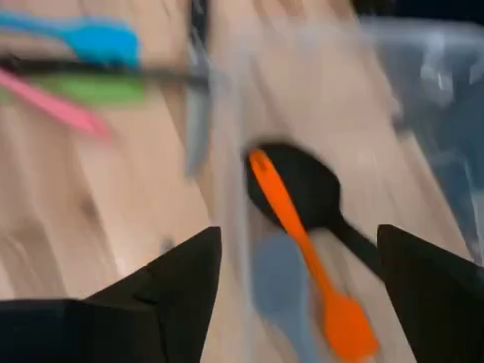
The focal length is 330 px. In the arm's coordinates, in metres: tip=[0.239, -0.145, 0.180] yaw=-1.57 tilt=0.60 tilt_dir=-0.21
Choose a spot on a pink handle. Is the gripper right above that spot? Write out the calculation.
Pink handle: pixel (74, 115)
Where the gripper would land: (255, 256)
Offset right in the picture ~ -0.168 m
Offset up in the picture ~ 0.122 m
Picture right, in the arm's axes = (cos(yaw), sin(yaw)) = (cos(-1.57), sin(-1.57)) = (0.001, -1.000)
Picture up, in the arm's axes = (-sin(yaw), cos(yaw)) = (1.000, 0.001)
Move = offset right * picture right + offset up * picture up = -0.168 * (0.001, -1.000) + 0.122 * (1.000, 0.001) = (0.122, 0.168) m
Goal = tip + move = (0.239, -0.145) + (0.122, 0.168) = (0.361, 0.023) m
Distance to move = sqrt(0.122**2 + 0.168**2) = 0.208 m
Lined up (within 0.02 m)? 0.208 >= 0.02, so no
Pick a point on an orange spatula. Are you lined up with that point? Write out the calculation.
Orange spatula: pixel (351, 341)
Where the gripper would land: (255, 256)
Offset right in the picture ~ 0.090 m
Offset up in the picture ~ -0.077 m
Picture right, in the arm's axes = (cos(yaw), sin(yaw)) = (cos(-1.57), sin(-1.57)) = (0.001, -1.000)
Picture up, in the arm's axes = (-sin(yaw), cos(yaw)) = (1.000, 0.001)
Move = offset right * picture right + offset up * picture up = 0.090 * (0.001, -1.000) + (-0.077) * (1.000, 0.001) = (-0.077, -0.090) m
Goal = tip + move = (0.239, -0.145) + (-0.077, -0.090) = (0.162, -0.235) m
Distance to move = sqrt((-0.077)**2 + (-0.090)**2) = 0.118 m
Lined up (within 0.02 m)? 0.118 >= 0.02, so no
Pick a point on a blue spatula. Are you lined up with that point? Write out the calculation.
Blue spatula: pixel (101, 39)
Where the gripper would land: (255, 256)
Offset right in the picture ~ -0.156 m
Offset up in the picture ~ 0.204 m
Picture right, in the arm's axes = (cos(yaw), sin(yaw)) = (cos(-1.57), sin(-1.57)) = (0.001, -1.000)
Picture up, in the arm's axes = (-sin(yaw), cos(yaw)) = (1.000, 0.001)
Move = offset right * picture right + offset up * picture up = -0.156 * (0.001, -1.000) + 0.204 * (1.000, 0.001) = (0.204, 0.156) m
Goal = tip + move = (0.239, -0.145) + (0.204, 0.156) = (0.443, 0.011) m
Distance to move = sqrt(0.204**2 + 0.156**2) = 0.257 m
Lined up (within 0.02 m)? 0.257 >= 0.02, so no
